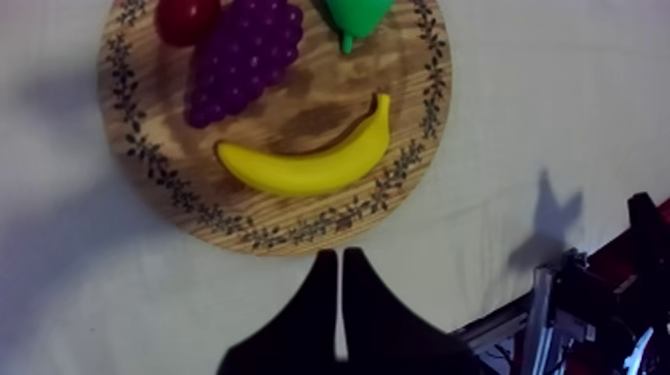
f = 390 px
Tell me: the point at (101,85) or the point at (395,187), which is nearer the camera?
From the camera's viewpoint, the closer of the point at (101,85) and the point at (395,187) is the point at (101,85).
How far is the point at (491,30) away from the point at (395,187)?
Measured in 3D, the distance from the point at (491,30) to the point at (395,187) is 23 centimetres.
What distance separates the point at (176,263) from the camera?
The point at (176,263) appears at a camera distance of 32 centimetres.
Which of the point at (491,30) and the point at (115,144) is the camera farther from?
Comparing the point at (115,144) and the point at (491,30), the more distant object is the point at (491,30).
